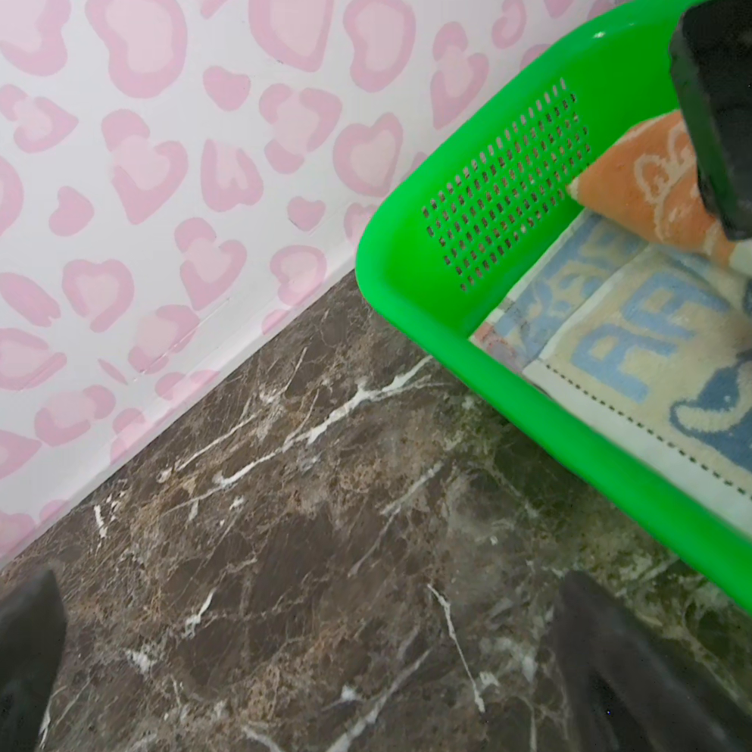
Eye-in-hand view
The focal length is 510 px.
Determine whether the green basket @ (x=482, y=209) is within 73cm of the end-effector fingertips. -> Yes.
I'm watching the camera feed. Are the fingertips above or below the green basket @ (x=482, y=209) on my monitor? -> Below.
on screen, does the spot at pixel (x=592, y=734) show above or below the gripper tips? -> Below.
